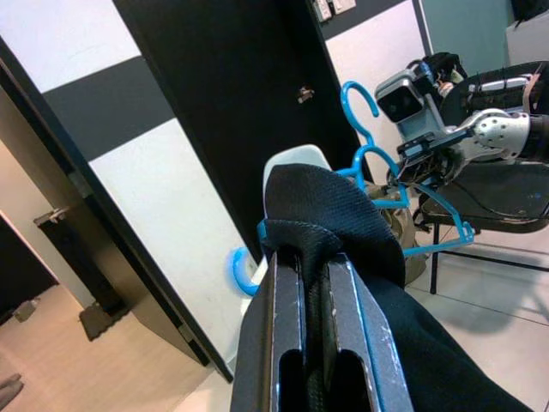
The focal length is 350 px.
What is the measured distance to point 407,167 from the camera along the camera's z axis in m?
0.417

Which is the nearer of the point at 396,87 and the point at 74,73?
the point at 396,87

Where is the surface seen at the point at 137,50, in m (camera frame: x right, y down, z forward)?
(-0.430, -0.477, 1.094)

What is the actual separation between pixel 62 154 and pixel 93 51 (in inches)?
12.92

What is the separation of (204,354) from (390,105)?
1178 millimetres

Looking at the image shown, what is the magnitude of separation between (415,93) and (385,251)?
38.4 centimetres

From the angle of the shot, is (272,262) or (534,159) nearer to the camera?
(272,262)

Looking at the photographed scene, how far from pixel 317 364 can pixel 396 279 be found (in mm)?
46

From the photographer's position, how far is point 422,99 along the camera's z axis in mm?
432

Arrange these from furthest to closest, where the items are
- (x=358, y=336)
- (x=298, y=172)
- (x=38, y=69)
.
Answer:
(x=38, y=69)
(x=298, y=172)
(x=358, y=336)

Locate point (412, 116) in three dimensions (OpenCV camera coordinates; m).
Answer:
(0.171, -0.108, 0.436)

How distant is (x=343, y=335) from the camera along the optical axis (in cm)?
6.8

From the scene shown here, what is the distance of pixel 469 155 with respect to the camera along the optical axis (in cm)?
42.9

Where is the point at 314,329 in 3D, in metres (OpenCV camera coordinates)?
(0.009, 0.028, 0.078)

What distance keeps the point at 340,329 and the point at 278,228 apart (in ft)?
0.113

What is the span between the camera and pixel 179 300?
1.187 meters

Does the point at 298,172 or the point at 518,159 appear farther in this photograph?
the point at 518,159

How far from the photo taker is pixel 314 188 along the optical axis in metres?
0.098

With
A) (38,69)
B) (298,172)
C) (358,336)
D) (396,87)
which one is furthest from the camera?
(38,69)

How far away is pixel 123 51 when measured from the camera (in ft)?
3.522

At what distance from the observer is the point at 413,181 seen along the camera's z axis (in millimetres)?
424

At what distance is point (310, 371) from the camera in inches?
2.78

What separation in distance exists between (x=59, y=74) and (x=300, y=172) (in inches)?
44.63
